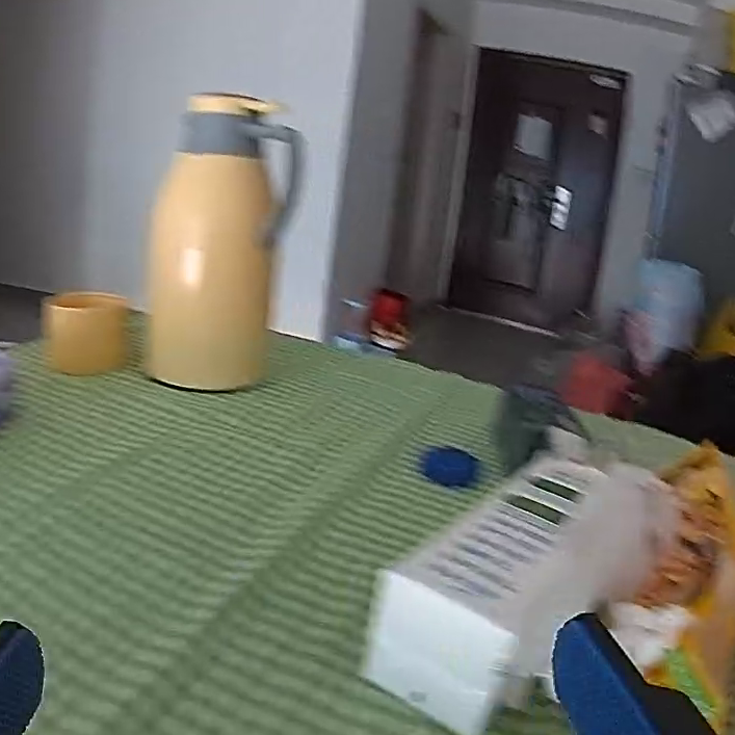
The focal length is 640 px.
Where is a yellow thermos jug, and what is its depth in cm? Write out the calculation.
Position in the image: (209, 256)
Endpoints: (149, 230), (276, 253)
Size in pixels = sqrt((276 - 149)^2 + (253 - 230)^2) = 129 px
Actual size ≈ 13.4 cm
Depth = focal length * actual size / size in pixels = 640 * 13.4 / 129 = 66.5 cm
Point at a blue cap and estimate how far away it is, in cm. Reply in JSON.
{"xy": [448, 466], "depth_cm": 56.8}
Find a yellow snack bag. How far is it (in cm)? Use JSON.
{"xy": [708, 569], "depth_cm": 29.5}
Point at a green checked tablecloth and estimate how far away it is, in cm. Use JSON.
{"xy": [146, 558], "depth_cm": 42.3}
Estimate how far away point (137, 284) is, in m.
3.592
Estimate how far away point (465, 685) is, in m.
0.294
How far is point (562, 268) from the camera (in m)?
4.865
